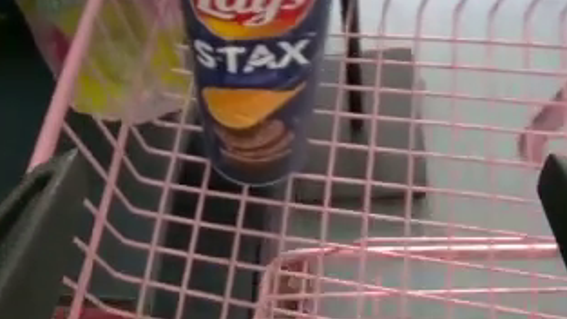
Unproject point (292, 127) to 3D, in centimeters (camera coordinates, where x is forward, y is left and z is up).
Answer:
(31.9, -0.5, 1.6)

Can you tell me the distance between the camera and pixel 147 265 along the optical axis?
0.452 meters

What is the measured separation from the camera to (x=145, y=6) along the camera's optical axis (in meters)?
0.435

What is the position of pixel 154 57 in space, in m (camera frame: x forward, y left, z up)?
(0.464, 0.099, 0.078)

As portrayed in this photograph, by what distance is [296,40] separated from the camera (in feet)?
0.824

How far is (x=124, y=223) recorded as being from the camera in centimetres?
47.8

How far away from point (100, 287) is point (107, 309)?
0.019 metres

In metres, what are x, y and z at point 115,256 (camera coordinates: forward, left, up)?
(0.462, 0.132, -0.077)

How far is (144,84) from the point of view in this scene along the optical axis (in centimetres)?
47.9

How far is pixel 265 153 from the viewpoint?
1.081ft

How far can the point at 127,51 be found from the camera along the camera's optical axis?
459 mm

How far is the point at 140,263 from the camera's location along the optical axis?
0.462 meters

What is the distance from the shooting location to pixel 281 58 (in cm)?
25.8
